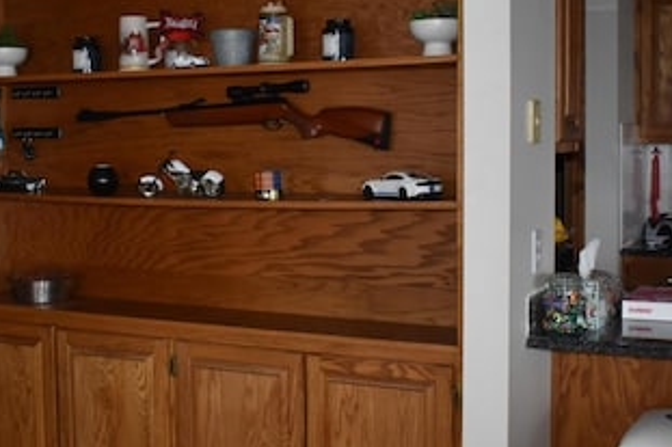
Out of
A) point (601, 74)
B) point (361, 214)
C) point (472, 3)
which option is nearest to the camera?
point (472, 3)

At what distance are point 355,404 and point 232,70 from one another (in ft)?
3.33

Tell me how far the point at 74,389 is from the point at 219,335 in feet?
1.90

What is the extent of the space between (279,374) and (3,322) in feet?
3.41

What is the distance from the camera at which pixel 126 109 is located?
3743 millimetres

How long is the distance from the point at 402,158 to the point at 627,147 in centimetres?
222

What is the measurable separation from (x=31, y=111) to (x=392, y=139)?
138cm

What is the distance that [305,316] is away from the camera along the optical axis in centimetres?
343

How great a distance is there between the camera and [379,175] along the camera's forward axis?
3333mm

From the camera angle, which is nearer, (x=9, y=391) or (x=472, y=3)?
(x=472, y=3)

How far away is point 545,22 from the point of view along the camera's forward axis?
313 cm

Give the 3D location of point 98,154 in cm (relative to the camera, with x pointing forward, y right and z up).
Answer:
(381, -81, 24)

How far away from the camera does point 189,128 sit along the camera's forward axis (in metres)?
3.62

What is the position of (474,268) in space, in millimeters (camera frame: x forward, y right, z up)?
(2899, 349, -115)

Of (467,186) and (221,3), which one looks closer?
(467,186)

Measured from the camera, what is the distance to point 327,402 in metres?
3.11

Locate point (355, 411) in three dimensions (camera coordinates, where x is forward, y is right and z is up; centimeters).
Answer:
(307, 5, -51)

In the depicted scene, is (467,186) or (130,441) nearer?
(467,186)

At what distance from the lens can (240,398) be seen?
127 inches

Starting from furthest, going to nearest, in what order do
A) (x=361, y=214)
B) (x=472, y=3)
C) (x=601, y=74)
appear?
(x=601, y=74) → (x=361, y=214) → (x=472, y=3)

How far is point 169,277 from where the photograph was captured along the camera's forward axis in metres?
3.70

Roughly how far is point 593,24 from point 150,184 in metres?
2.35

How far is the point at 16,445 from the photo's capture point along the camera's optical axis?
3.63m
